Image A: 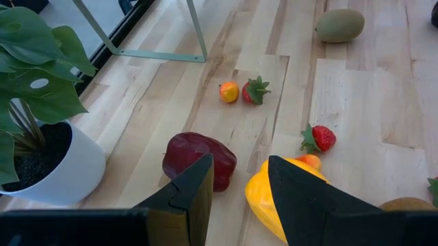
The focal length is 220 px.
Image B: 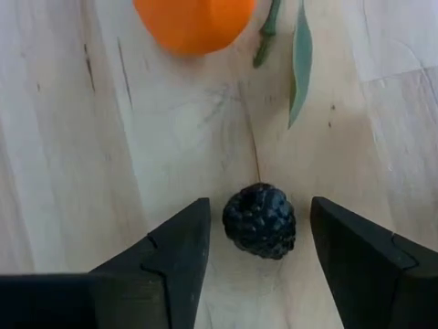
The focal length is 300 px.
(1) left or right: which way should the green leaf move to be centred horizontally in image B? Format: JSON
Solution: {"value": "left"}
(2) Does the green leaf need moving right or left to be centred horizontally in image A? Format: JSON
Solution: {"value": "right"}
